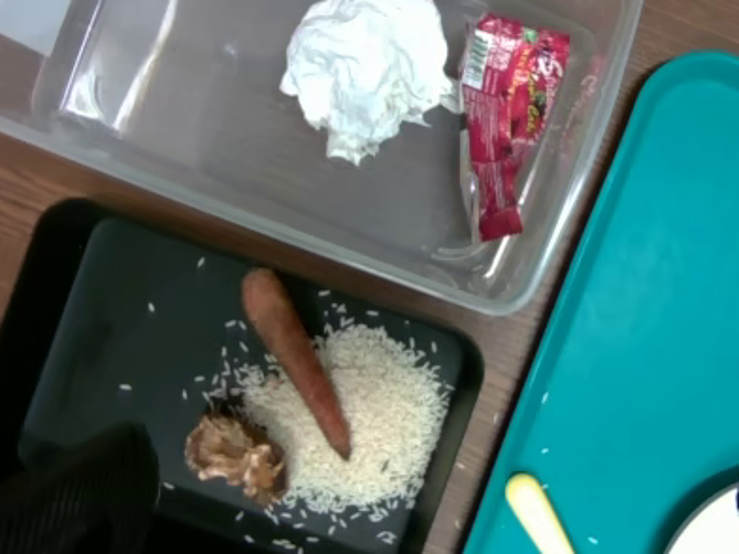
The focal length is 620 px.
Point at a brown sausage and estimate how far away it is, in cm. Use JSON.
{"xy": [274, 321], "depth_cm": 36.0}
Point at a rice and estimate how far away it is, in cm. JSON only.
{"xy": [387, 387], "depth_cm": 38.3}
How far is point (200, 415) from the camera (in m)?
0.383
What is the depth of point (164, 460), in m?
0.382
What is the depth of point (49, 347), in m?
0.381
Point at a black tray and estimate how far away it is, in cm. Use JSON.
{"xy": [119, 311], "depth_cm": 38.4}
